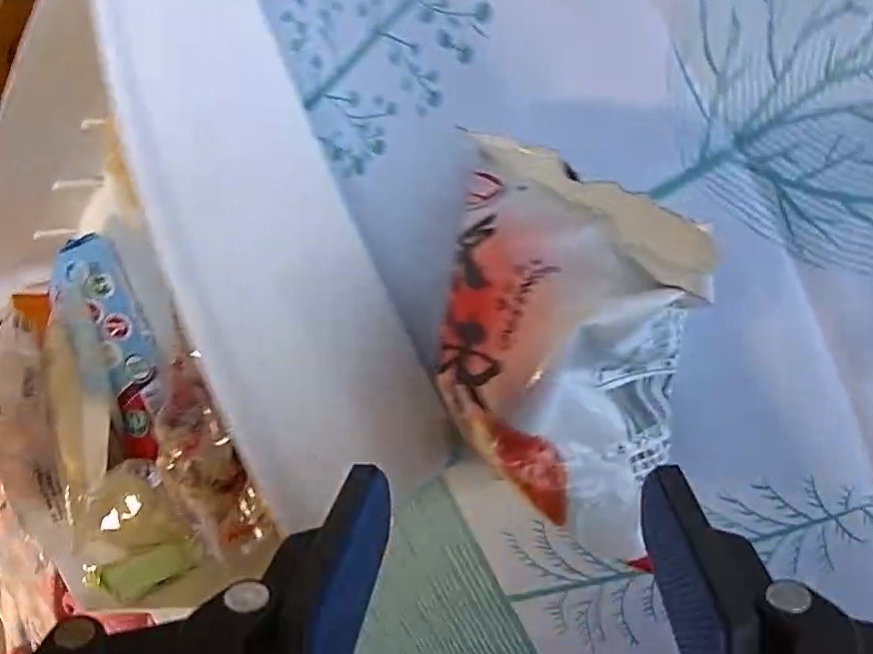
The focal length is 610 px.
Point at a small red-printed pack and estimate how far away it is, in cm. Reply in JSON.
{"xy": [575, 283], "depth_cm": 12.3}
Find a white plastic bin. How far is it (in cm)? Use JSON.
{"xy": [143, 39], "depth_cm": 15.2}
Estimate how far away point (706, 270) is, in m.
0.112
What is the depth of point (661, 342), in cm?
15.1
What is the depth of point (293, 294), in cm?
17.1
